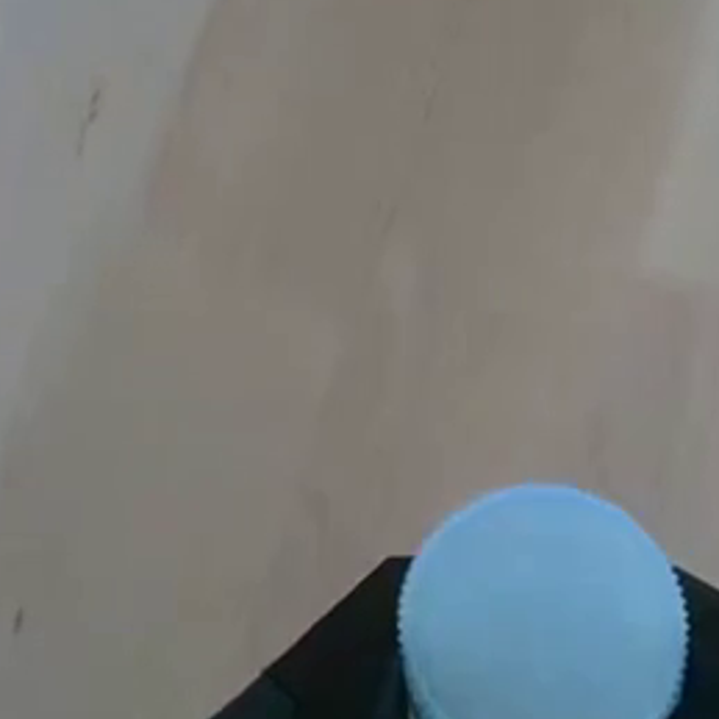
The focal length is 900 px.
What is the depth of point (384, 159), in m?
0.171
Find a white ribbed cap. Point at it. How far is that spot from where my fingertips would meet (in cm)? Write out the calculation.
Where the fingertips would meet: pixel (529, 598), depth ~ 10.9 cm
White ribbed cap: pixel (545, 631), depth ~ 8.1 cm
Ahead = object depth - fingertip depth = 8.1 - 10.9 = -2.8 cm
Right of the fingertips ~ -0.1 cm
Down from the fingertips ~ -0.2 cm
Distance = sqrt(ahead**2 + right**2 + down**2) = sqrt((-2.8)**2 + (-0.1)**2 + (-0.2)**2) = 2.8 cm
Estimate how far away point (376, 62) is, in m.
0.175
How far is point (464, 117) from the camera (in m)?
0.174
